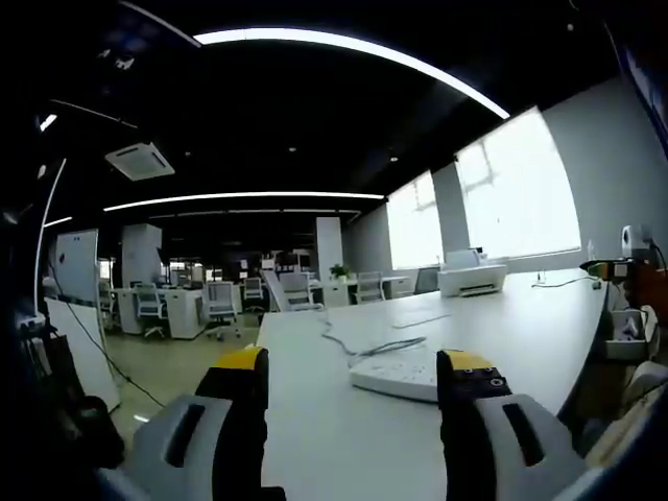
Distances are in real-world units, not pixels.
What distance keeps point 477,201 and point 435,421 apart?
3.384 meters

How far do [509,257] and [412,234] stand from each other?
2334 mm

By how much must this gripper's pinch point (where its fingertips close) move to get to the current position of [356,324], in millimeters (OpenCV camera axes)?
(32, 232, 694)

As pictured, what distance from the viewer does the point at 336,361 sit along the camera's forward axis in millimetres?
455

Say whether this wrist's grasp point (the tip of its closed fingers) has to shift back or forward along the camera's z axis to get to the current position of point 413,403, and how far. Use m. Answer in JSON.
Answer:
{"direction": "forward", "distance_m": 0.132}

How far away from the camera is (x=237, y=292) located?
16.424 feet

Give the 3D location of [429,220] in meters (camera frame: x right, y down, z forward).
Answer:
(1.543, -0.579, 3.981)

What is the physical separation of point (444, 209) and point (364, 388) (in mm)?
3742

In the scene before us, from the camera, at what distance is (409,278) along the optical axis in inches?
163.98

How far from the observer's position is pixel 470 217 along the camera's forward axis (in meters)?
3.043

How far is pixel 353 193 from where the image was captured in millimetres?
4716

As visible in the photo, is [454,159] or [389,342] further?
[454,159]

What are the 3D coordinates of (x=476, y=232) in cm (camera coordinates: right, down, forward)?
(194.8, -28.7, 294.1)

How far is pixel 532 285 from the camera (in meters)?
0.982

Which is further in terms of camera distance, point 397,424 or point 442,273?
point 442,273

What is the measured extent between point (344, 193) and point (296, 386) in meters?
4.587

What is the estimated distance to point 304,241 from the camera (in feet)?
21.260

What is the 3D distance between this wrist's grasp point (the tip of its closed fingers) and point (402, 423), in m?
0.206

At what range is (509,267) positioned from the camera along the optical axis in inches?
93.22

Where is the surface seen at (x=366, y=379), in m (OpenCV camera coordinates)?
(0.030, 0.211, 0.316)

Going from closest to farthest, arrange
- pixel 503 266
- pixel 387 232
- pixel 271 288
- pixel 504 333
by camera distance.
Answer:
1. pixel 504 333
2. pixel 503 266
3. pixel 271 288
4. pixel 387 232

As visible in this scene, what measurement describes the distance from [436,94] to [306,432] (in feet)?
9.790

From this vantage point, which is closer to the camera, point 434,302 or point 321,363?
point 321,363

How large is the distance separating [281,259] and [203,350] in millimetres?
3981

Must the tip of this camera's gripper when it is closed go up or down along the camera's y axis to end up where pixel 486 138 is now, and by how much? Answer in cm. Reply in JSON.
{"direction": "up", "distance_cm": 174.0}

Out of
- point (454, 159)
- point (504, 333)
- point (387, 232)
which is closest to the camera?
point (504, 333)

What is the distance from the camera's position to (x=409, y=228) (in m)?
4.589
